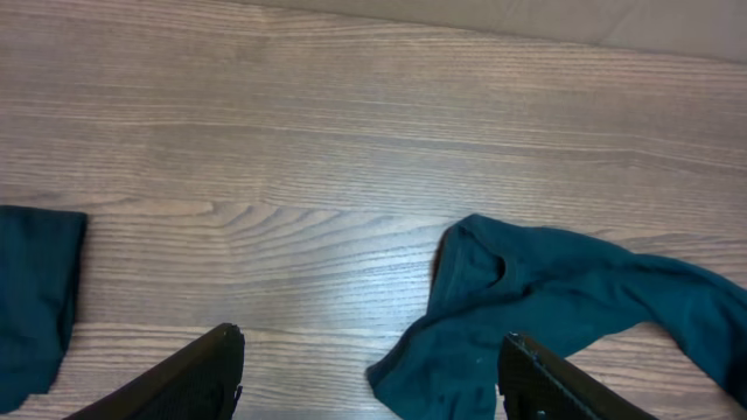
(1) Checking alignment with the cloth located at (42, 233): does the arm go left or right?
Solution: Left
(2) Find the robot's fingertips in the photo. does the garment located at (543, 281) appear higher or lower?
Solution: Higher
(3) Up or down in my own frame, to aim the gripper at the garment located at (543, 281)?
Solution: Down
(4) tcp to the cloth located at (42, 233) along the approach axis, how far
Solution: 21.3cm
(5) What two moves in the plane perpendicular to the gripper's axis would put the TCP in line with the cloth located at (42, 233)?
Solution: 28.9cm left, 8.9cm down
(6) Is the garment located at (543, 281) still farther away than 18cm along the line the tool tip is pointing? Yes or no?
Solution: Yes
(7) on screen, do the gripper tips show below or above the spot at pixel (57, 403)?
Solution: Above
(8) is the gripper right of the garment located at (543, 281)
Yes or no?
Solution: No
